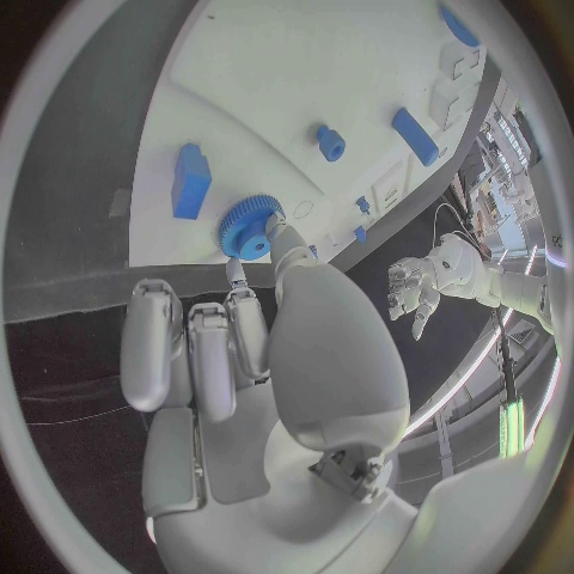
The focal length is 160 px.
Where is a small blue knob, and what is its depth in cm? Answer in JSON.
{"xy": [331, 144], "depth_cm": 6.9}
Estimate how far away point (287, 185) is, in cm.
11.9
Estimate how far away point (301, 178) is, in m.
0.119
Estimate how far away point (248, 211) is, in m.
0.108
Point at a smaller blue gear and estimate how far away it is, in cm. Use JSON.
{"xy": [242, 232], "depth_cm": 12.3}
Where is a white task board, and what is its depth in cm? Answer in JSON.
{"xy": [269, 122], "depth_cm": 6.0}
